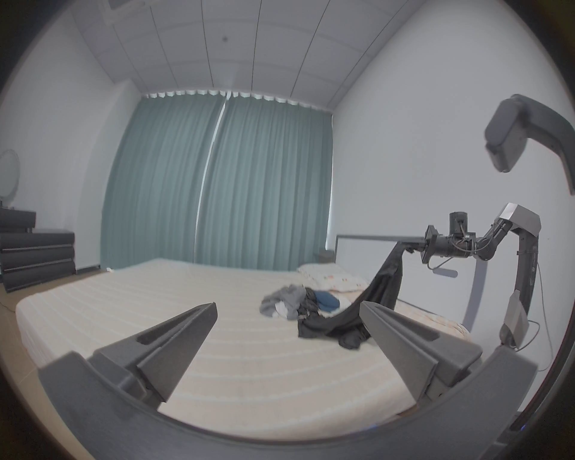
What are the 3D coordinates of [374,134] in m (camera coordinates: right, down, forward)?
(0.854, -0.922, 1.232)

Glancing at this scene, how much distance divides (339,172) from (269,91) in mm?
1625

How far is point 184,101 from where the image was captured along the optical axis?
1673 millimetres

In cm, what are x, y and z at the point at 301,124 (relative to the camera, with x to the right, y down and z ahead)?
(22.7, -158.5, 205.6)

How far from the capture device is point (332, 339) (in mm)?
513

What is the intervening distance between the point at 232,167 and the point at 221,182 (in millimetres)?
244

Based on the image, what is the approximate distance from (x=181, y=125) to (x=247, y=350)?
2622mm

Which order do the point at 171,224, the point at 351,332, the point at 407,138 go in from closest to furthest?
the point at 351,332 < the point at 407,138 < the point at 171,224

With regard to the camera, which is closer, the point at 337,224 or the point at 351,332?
the point at 351,332

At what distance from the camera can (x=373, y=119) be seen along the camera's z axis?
1226 millimetres

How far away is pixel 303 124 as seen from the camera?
2061 millimetres

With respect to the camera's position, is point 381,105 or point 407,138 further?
point 381,105

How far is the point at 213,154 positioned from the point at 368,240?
80.41 inches

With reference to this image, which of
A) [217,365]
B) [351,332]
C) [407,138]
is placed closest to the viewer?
[217,365]

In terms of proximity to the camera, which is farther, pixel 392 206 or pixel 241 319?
pixel 392 206

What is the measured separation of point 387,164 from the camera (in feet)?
3.55

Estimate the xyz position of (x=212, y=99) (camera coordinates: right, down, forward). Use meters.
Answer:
(-1.122, -1.959, 1.769)

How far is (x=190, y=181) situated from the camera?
170.9cm

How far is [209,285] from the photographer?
95.1cm

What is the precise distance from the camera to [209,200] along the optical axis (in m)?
1.76

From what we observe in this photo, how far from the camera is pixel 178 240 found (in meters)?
1.67

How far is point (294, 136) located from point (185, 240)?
6.647 feet

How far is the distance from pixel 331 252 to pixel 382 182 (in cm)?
102.8
